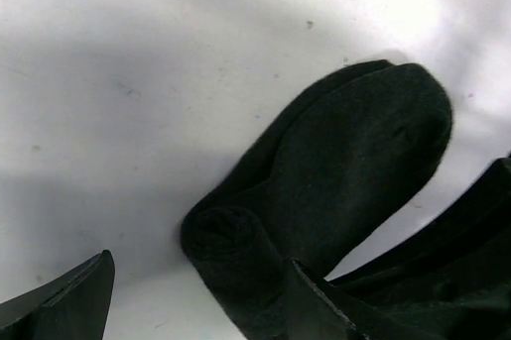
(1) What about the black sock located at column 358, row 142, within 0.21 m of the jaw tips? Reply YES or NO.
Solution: YES
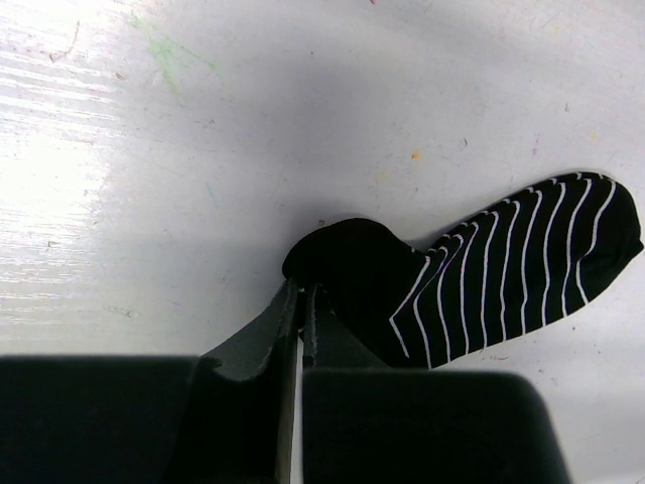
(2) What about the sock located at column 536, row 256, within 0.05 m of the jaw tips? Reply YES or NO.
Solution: NO
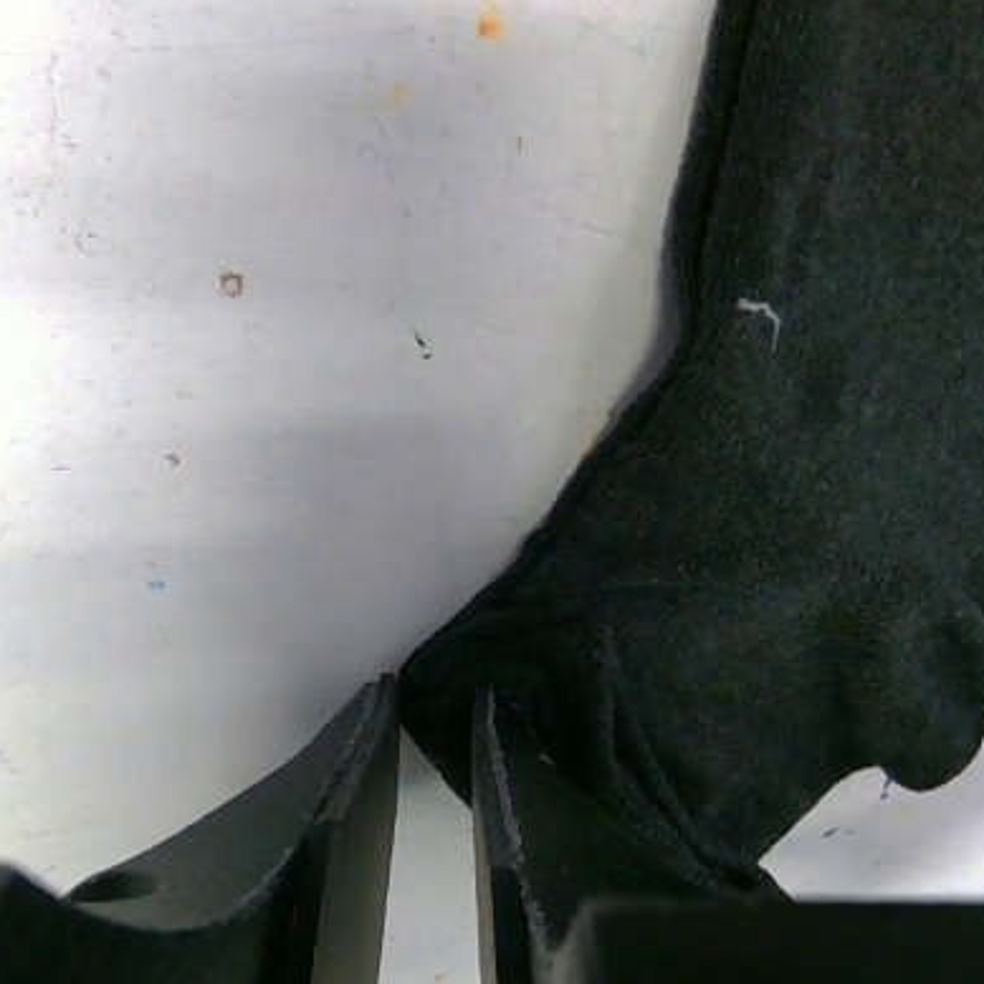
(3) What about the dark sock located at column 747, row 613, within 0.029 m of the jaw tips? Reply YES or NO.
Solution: NO
